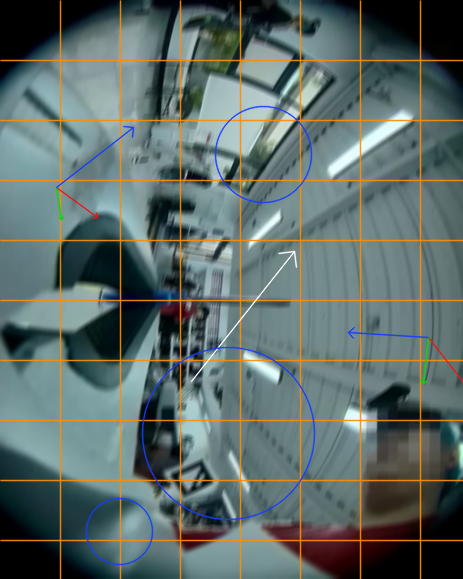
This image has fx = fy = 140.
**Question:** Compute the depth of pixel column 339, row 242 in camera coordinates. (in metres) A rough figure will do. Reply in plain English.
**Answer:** The estimated depth of pixel column 339, row 242 from the camera is 1.3 m.

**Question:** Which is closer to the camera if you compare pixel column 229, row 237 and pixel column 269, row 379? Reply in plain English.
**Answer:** Between pixel column 229, row 237 and pixel column 269, row 379, the lens is nearest to pixel column 269, row 379.

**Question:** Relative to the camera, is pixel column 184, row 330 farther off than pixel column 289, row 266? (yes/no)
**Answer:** yes

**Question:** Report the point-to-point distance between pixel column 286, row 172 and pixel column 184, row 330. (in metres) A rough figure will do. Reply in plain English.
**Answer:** The actual distance between pixel column 286, row 172 and pixel column 184, row 330 is close to 4.4 m.

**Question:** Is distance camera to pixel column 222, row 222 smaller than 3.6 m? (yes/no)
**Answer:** no

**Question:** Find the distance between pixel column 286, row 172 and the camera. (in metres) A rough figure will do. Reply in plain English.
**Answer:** The depth of pixel column 286, row 172 is 2.3 m.

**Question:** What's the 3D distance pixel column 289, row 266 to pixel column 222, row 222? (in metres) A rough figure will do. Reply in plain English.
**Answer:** The direct distance between pixel column 289, row 266 and pixel column 222, row 222 works out to 3.4 m.

